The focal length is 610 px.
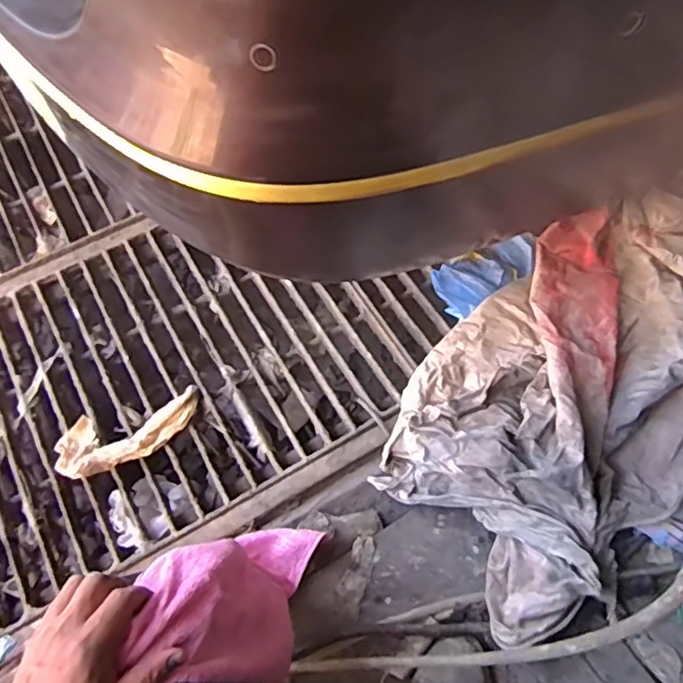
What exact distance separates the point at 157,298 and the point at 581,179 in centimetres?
71.0

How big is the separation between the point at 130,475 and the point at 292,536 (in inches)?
12.56

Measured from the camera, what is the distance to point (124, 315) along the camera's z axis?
1.06 metres

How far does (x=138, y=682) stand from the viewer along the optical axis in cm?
51.6

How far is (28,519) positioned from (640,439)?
0.89 metres

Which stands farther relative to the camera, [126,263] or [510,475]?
[126,263]

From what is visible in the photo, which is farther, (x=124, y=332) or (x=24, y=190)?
(x=24, y=190)

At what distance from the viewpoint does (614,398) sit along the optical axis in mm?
840

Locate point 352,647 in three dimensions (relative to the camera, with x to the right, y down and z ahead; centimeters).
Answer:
(1.5, 41.4, 82.5)

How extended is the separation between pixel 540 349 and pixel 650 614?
1.403 ft

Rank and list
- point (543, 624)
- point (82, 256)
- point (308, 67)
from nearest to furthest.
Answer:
1. point (308, 67)
2. point (543, 624)
3. point (82, 256)

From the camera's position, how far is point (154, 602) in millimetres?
563

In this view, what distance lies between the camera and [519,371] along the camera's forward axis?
87.0 cm

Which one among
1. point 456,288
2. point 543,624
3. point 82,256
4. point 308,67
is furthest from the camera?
point 82,256

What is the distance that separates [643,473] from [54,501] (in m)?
0.86

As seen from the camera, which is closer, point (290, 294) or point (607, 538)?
point (607, 538)

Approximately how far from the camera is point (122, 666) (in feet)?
1.73

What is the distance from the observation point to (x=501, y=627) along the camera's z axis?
79.6 centimetres

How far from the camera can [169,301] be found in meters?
1.08

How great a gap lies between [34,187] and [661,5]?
111.9 cm

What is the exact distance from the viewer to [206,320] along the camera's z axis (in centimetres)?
104.9

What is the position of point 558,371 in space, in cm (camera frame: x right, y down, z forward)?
(28.3, 3.9, 79.9)

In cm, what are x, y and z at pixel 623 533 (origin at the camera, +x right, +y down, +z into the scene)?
(40.1, 27.4, 87.2)
